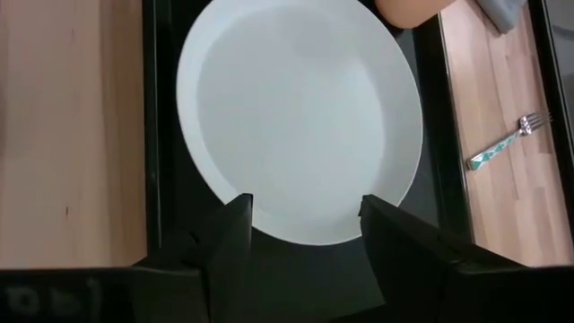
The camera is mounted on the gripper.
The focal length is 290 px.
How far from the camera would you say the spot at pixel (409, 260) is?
about 7 cm

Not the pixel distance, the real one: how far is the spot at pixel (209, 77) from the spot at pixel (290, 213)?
about 14 cm

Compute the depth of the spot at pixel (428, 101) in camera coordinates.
about 38 cm

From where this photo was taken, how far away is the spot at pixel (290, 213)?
about 27 cm

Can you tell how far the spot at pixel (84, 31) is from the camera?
about 24 cm

